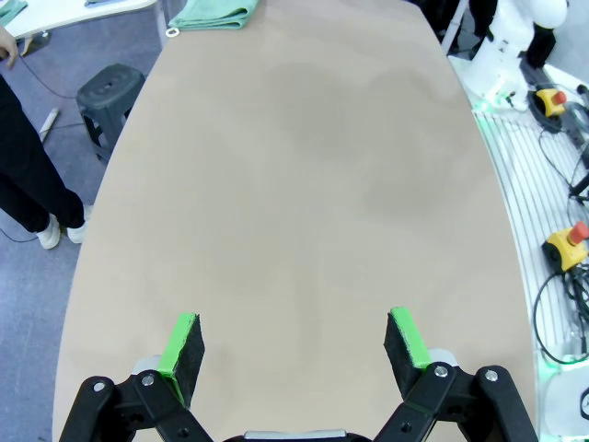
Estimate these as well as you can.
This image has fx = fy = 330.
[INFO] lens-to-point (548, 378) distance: 436 millimeters
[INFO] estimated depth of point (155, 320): 341 millimeters
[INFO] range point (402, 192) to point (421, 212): 37 millimeters
